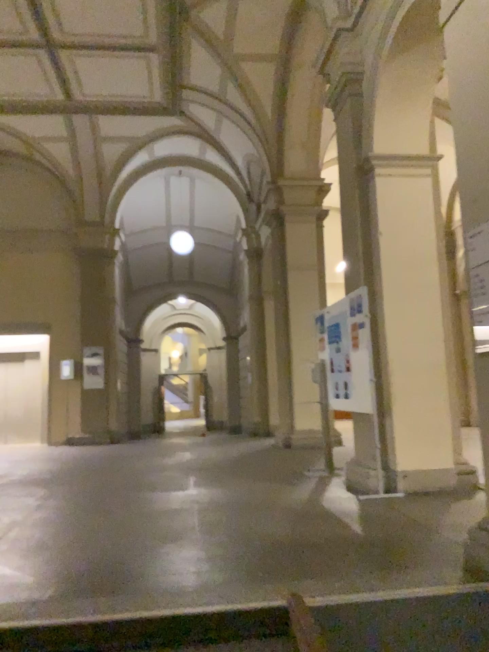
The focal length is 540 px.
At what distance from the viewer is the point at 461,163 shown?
308 cm

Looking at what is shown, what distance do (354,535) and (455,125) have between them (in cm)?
262

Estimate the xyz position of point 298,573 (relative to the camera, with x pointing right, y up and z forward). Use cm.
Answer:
(29, -135, 290)

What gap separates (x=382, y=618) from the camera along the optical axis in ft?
7.70

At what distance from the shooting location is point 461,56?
296cm

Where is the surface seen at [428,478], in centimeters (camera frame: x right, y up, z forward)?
(166, -143, 488)

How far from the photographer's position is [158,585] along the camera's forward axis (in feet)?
9.27

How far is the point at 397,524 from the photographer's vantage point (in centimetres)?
380

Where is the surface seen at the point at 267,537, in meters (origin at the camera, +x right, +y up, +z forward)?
(0.16, -1.45, 3.62)

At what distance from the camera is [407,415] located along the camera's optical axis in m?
4.93

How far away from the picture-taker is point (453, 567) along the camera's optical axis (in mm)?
2889

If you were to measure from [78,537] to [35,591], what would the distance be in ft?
3.09

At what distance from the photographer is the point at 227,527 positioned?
3.92 meters

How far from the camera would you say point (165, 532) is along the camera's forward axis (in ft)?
12.6
